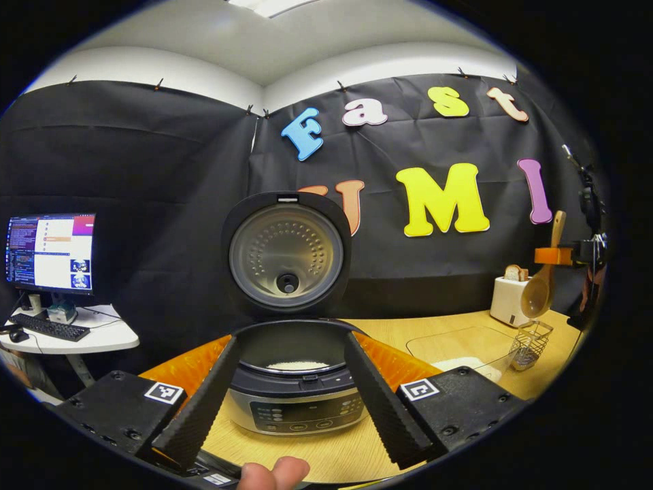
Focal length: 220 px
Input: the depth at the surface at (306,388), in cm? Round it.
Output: 15 centimeters.
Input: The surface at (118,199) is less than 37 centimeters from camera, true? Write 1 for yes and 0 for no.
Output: 0
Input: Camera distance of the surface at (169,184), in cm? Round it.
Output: 72 centimeters.
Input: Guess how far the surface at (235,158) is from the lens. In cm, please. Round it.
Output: 100 centimeters.
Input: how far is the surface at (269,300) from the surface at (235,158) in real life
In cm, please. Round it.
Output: 99 centimeters.
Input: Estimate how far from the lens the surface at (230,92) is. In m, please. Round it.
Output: 1.18 meters.
